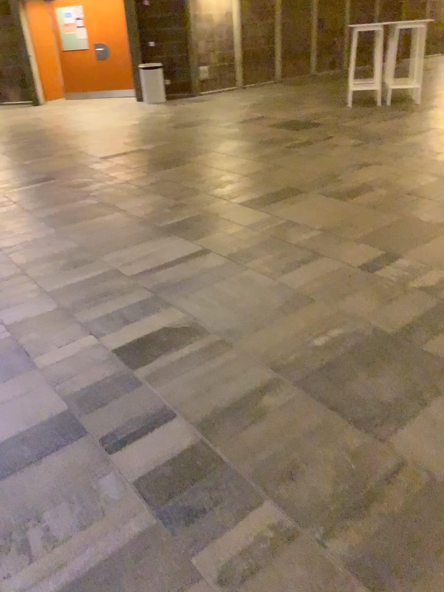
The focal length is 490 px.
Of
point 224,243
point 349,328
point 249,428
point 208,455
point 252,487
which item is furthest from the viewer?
point 224,243

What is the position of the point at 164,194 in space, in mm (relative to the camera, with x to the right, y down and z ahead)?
(-524, -880, 4512)

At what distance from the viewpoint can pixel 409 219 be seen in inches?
142

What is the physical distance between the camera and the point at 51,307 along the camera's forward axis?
274 cm

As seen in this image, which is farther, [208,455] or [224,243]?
[224,243]

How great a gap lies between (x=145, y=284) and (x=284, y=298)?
840 millimetres

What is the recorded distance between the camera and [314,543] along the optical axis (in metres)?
1.40

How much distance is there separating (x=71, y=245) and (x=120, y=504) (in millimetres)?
2368

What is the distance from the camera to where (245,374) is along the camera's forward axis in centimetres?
211

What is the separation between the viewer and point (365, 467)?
164cm

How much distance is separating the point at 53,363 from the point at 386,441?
1.47 metres

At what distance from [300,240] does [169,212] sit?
124 cm

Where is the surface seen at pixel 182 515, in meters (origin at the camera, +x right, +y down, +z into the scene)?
(-0.12, 0.70, 1.51)

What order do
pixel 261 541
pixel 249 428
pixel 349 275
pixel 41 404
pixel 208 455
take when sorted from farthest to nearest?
pixel 349 275 > pixel 41 404 > pixel 249 428 > pixel 208 455 > pixel 261 541

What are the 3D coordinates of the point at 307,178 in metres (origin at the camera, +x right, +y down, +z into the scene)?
(0.83, -1.08, 4.72)

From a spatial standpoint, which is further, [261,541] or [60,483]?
[60,483]

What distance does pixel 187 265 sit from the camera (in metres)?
3.12

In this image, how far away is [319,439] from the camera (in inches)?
69.3

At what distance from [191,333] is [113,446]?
779 millimetres

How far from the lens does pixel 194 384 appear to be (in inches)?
81.6

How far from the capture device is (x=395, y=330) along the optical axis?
7.68 ft

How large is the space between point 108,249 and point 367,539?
256 cm

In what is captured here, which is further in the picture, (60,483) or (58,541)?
(60,483)
